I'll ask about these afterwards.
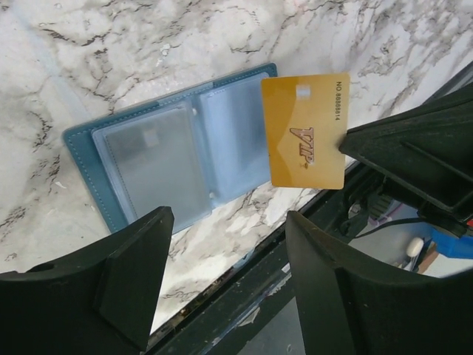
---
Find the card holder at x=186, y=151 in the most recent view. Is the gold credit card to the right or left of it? right
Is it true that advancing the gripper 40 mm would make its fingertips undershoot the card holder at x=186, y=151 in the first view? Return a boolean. true
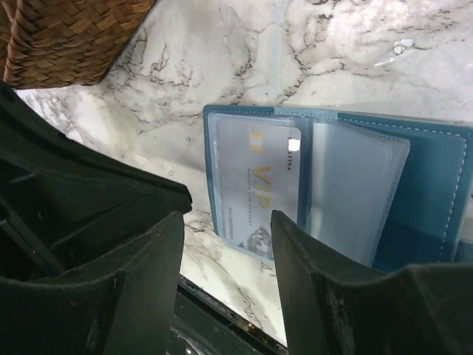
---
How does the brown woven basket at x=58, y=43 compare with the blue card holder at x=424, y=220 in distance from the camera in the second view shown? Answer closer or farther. farther
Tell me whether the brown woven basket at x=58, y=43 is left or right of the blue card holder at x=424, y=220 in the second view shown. left
